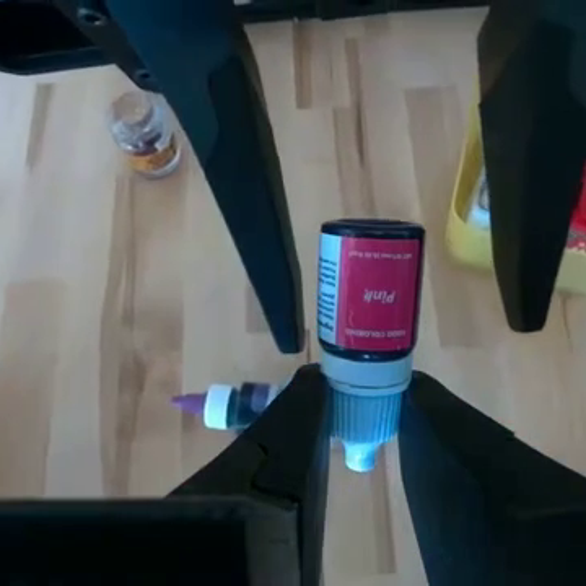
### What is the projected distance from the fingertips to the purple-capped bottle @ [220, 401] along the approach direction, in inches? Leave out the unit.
7.2

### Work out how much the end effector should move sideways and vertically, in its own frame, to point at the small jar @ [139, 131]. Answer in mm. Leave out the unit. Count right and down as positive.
-134, -40

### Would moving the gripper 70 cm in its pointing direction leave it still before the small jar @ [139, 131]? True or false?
false

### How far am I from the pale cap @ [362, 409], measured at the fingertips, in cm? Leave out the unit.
1.6

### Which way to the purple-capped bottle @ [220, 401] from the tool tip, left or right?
left

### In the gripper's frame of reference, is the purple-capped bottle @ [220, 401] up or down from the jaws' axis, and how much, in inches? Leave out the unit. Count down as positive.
4.4

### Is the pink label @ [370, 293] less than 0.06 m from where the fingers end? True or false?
true

